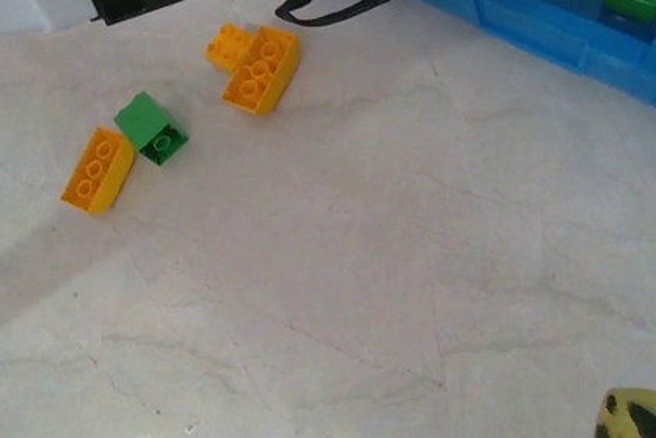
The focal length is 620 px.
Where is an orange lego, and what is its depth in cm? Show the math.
Pixel: (107, 160)
Edges: (83, 209), (120, 134)
Apparent size = sqrt((120 - 83)**2 + (209 - 134)**2) = 84 px
Actual size ~ 6.2 cm
Depth = focal length * actual size / apparent size = 620 * 6.2 / 84 = 45.8 cm
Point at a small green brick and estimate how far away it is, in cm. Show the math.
Pixel: (146, 124)
Edges: (129, 105), (173, 154)
Apparent size = sqrt((173 - 129)**2 + (154 - 105)**2) = 66 px
Actual size ~ 4.8 cm
Depth = focal length * actual size / apparent size = 620 * 4.8 / 66 = 45.1 cm
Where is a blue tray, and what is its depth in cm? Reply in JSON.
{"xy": [557, 19], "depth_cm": 33.5}
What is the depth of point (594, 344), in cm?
32.8
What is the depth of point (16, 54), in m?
0.57
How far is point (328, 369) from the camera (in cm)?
37.4
